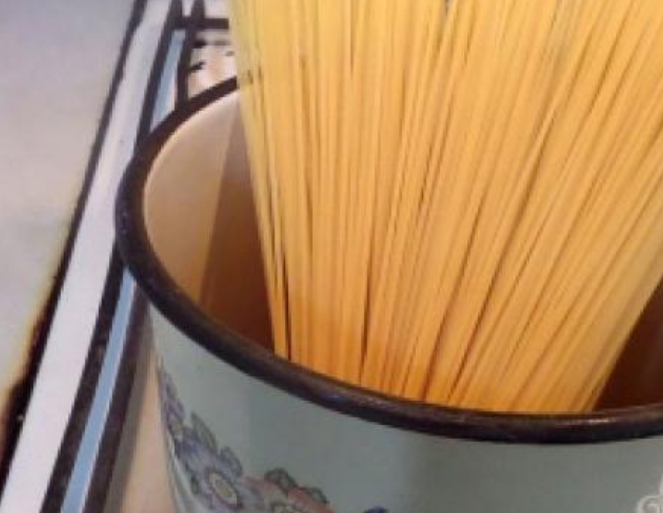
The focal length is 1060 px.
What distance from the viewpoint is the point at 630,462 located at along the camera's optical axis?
233 mm

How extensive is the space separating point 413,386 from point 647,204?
80mm

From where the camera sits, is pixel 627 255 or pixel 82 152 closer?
pixel 627 255

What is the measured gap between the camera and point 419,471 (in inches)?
9.2

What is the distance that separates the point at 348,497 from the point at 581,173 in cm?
10

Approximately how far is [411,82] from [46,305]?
0.77ft

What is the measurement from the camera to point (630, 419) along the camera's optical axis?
0.71ft

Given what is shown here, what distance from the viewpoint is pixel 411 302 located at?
0.29m

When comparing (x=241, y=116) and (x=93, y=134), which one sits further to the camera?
(x=93, y=134)

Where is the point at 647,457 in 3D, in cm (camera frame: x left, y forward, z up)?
(-7, 23, -4)

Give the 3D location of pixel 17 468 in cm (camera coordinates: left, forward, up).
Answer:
(11, 38, -8)

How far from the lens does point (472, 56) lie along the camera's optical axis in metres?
0.27

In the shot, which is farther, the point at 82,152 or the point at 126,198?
the point at 82,152

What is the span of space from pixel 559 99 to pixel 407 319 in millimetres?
71

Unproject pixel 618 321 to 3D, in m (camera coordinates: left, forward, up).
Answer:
(-0.08, 0.30, -0.02)

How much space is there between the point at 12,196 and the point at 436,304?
0.29 m

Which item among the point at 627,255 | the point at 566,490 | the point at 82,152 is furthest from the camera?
the point at 82,152

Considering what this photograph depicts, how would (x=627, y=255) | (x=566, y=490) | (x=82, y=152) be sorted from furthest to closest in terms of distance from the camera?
1. (x=82, y=152)
2. (x=627, y=255)
3. (x=566, y=490)

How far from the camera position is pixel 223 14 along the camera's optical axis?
0.64 meters

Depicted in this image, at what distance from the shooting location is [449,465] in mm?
230

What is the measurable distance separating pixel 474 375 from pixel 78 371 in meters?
0.19

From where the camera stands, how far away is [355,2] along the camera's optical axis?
0.27 metres

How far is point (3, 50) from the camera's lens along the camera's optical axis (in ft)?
2.03
